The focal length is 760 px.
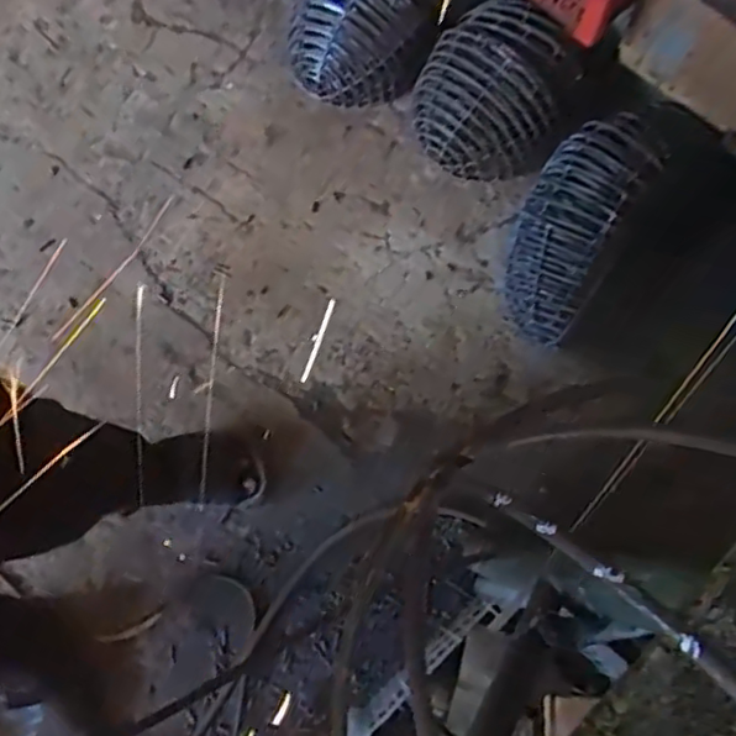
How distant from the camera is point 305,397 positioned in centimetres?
116.8

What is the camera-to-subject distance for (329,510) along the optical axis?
3.663ft

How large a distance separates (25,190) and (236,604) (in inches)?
29.26

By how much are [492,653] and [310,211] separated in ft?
2.362

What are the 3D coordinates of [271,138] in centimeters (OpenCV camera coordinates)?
(-16.3, -38.4, 128.3)

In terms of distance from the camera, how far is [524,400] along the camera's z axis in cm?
116.7

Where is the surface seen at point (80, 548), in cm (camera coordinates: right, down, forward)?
(-41.8, 26.3, 111.2)

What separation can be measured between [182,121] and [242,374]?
1.493 ft

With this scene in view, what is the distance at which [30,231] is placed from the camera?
1.237 meters

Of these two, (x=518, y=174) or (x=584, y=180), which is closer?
(x=584, y=180)

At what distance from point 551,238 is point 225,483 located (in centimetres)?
59.8

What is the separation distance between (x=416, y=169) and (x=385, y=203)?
77mm

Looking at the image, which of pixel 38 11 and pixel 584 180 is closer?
pixel 584 180

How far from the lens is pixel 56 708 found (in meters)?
1.038

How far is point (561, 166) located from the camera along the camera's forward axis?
117.2 centimetres

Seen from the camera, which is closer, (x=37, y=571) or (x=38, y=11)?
(x=37, y=571)

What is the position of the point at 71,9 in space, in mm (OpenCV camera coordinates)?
(-519, -626, 1335)

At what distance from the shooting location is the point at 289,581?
43.52 inches

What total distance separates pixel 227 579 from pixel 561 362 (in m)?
0.597

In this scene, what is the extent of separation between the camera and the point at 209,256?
121.7cm

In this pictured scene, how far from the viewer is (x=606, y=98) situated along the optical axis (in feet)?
3.842
